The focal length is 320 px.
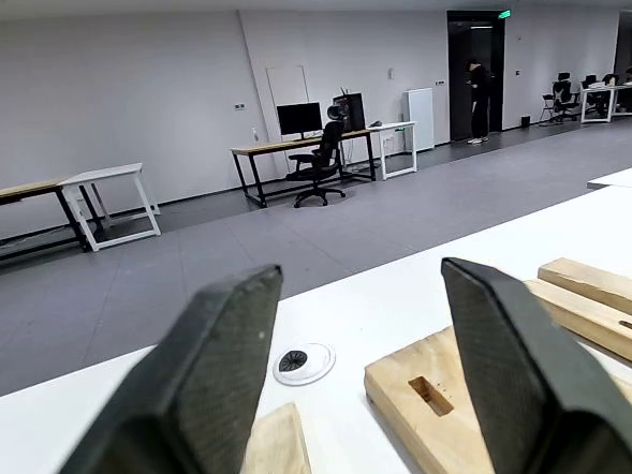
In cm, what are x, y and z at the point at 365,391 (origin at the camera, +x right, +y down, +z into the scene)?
(4.5, 14.0, 28.2)

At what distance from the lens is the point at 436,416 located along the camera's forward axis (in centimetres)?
21.8

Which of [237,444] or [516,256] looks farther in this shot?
[516,256]

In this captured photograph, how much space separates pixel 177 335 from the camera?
0.201 ft

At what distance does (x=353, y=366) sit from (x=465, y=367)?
10.14 inches

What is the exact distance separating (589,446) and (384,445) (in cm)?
22.2

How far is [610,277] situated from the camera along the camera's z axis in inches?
12.71

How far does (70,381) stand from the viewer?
0.385m

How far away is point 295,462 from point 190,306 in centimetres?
20.1

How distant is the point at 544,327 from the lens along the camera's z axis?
2.25 inches

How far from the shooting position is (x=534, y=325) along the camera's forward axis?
57 mm

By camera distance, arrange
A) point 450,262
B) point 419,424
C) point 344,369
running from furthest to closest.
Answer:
1. point 344,369
2. point 419,424
3. point 450,262

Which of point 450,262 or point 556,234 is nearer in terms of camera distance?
point 450,262

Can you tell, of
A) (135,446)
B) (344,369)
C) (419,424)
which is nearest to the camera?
(135,446)

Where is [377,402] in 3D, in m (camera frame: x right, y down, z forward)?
(0.050, 0.135, 0.254)

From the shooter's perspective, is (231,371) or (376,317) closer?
(231,371)

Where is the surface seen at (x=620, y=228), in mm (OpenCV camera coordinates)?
(513, -14, 514)

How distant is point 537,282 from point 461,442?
0.791 feet

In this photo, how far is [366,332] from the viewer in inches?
14.58

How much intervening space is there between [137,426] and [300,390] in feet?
0.905

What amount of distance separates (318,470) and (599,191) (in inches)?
32.93

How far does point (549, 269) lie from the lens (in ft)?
1.185

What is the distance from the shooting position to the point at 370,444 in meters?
0.232
